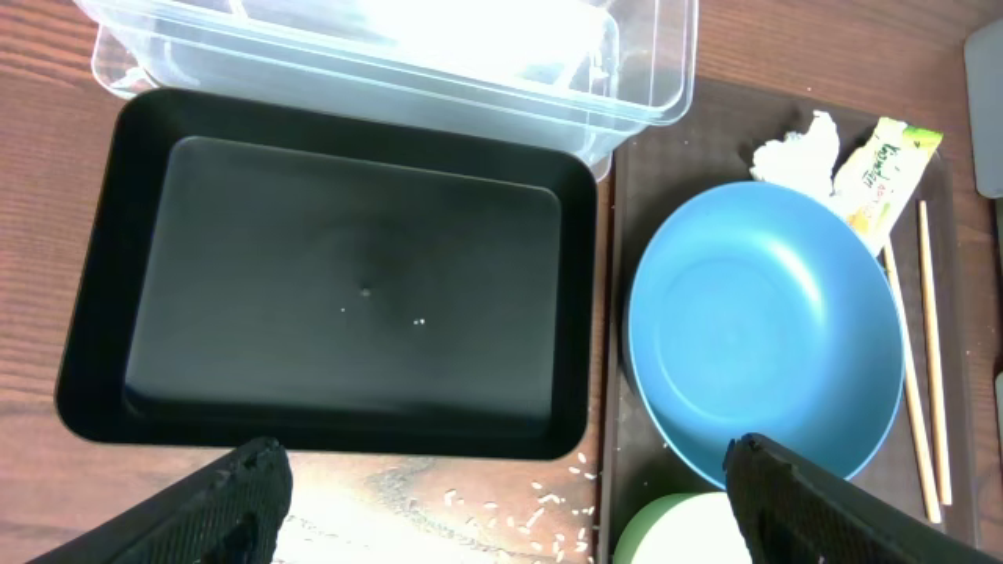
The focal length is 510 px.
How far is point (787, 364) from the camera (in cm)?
36.8
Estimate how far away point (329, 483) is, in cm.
29.5
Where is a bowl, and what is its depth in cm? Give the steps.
Location: (764, 329)
Edge pixels: (627, 342), (898, 322)
Size in the image = √((898 − 627)² + (342 − 322)²) = 272 px
True size ≈ 18.8 cm
Distance = focal length × true size / size in the image = 510 × 18.8 / 272 = 35.2 cm
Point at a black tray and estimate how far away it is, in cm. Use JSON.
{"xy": [336, 298], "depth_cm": 31.0}
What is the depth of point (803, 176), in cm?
36.9
